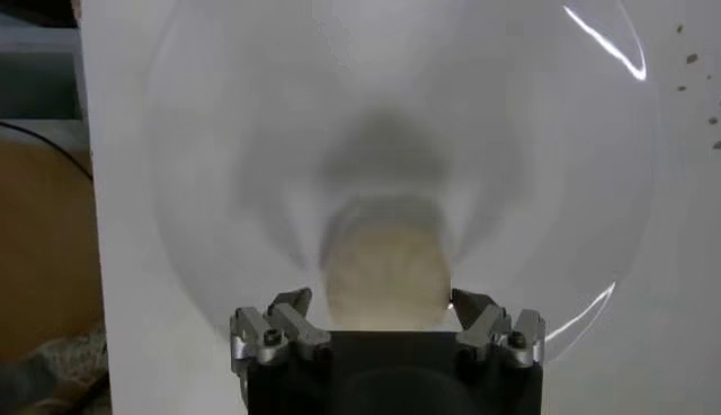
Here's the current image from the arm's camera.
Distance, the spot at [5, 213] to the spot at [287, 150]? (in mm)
1068
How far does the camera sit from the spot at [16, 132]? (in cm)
71.9
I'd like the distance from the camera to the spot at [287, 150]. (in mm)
241
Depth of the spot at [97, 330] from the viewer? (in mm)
930
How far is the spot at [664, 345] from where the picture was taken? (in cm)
27.3
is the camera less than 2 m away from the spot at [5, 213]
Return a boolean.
True
